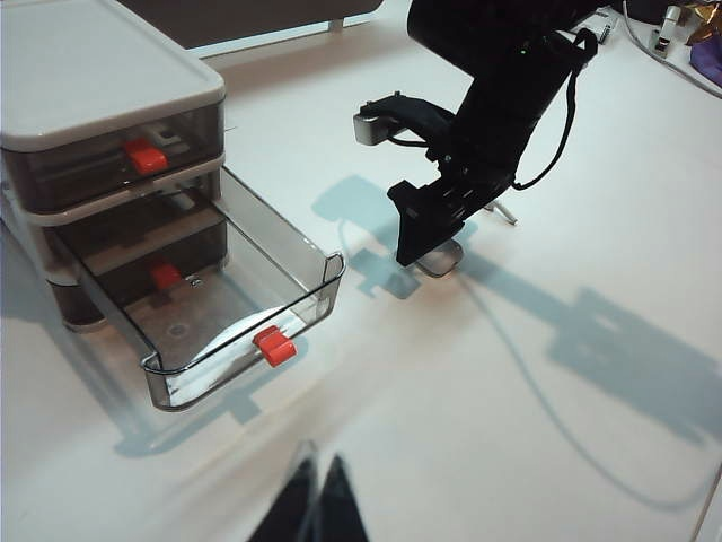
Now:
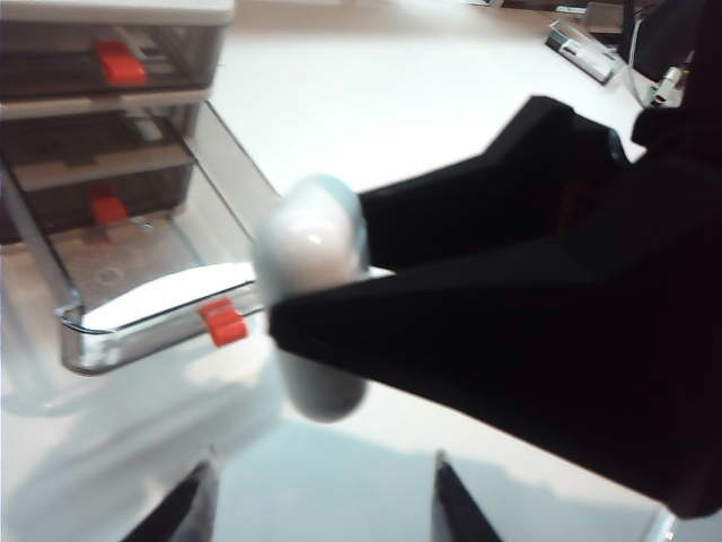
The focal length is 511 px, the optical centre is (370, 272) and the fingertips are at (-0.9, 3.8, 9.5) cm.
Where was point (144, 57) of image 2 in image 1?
[165, 141]
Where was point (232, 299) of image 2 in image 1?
[278, 325]
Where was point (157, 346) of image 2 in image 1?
[227, 376]
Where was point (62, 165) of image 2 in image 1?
[120, 247]
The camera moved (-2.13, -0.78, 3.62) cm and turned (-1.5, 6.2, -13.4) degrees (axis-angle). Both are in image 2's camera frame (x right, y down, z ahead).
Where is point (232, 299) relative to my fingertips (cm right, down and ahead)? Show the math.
Same point in image 1: (278, 325)
Lens distortion: small
With the camera's turn undone = (278, 325) rotated by (1.5, -6.2, 13.4) degrees = (212, 283)
Disparity in x = 212 − 232 = -20 px
Pixels from centre = 212 − 370 = -158 px
Depth = (focal length × move right − pixels from centre × move ahead) ÷ disparity = (511 × (-2.13) − (-158) × 3.62) ÷ (-20) = (-1088.43 − (-571.96)) ÷ (-20) = -516.47 ÷ (-20) = 25.8 cm
Right of the camera = (x − centre x) × depth ÷ focal length = (232 − 370) × 25.8 ÷ 511 = -7.0 cm
Down from the camera = (y − centre y) × depth ÷ focal length = (299 − 272) × 25.8 ÷ 511 = 1.4 cm
From the fingertips = (right, down, depth) − fingertips = (-7.0, 1.4, 25.8) − (-0.9, 3.8, 9.5) = (-6.1, -2.4, 16.3) cm
Between the fingers? no
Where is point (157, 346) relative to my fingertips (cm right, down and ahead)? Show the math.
Same point in image 1: (227, 376)
Lens distortion: small
With the camera's turn undone = (227, 376) rotated by (1.5, -6.2, 13.4) degrees = (147, 322)
Disparity in y = 322 − 346 = -24 px
Pixels from centre = 322 − 272 = 50 px
Depth = (focal length × move down − pixels from centre × move ahead) ÷ disparity = (511 × (-0.78) − 50 × 3.62) ÷ (-24) = (-398.58 − 181) ÷ (-24) = -579.58 ÷ (-24) = 24.1 cm
Right of the camera = (x − centre x) × depth ÷ focal length = (157 − 370) × 24.1 ÷ 511 = -10.0 cm
Down from the camera = (y − centre y) × depth ÷ focal length = (346 − 272) × 24.1 ÷ 511 = 3.5 cm
From the fingertips = (right, down, depth) − fingertips = (-10.0, 3.5, 24.1) − (-0.9, 3.8, 9.5) = (-9.1, -0.3, 14.6) cm
Between the fingers? no
